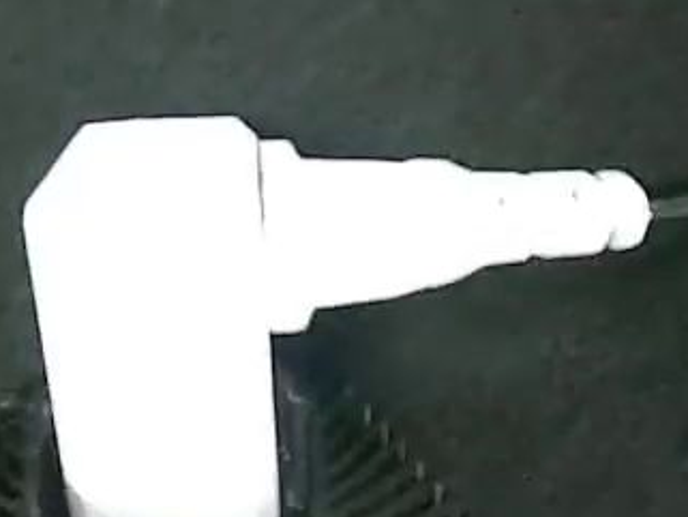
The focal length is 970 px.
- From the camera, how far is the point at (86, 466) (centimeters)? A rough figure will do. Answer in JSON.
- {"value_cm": 10}
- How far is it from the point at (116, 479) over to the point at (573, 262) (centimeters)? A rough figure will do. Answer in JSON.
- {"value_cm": 6}
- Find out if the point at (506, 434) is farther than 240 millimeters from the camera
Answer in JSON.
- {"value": false}
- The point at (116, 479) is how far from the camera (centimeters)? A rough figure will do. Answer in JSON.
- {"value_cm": 10}
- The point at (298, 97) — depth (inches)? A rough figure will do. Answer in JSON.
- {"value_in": 4}
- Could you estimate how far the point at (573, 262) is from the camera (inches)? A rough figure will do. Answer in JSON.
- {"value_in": 5}
